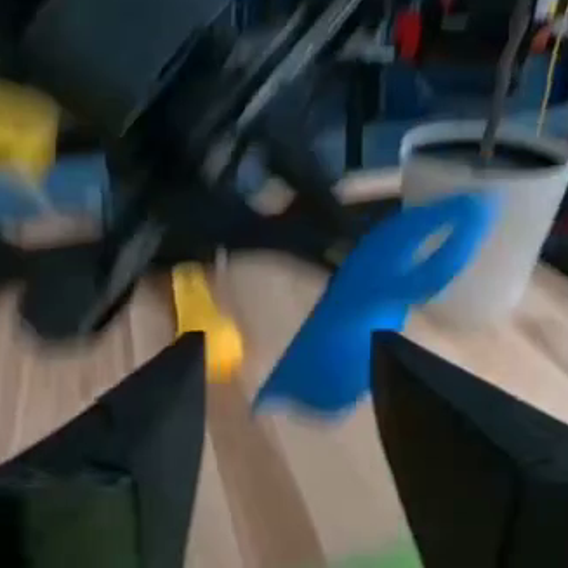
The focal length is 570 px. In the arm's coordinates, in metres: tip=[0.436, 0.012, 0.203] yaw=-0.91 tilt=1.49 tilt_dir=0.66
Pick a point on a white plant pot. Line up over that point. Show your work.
White plant pot: pixel (483, 292)
Where the gripper would land: below the picture
Gap right in the picture: about 0.176 m
Gap up in the picture: about 0.308 m
Picture right, in the arm's axes = (cos(yaw), sin(yaw)) = (cos(-0.91), sin(-0.91)) = (0.614, -0.790)
Picture up, in the arm's axes = (-sin(yaw), cos(yaw)) = (0.790, 0.614)
Move = gap right * picture right + gap up * picture up = 0.176 * (0.614, -0.790) + 0.308 * (0.790, 0.614) = (0.351, 0.050) m
New position = tip + move = (0.436, 0.012) + (0.351, 0.050) = (0.787, 0.062) m
Length of the move = sqrt(0.351^2 + 0.050^2) = 0.355 m
Lined up to begin with (within 0.02 m)? 0.355 >= 0.02, so no
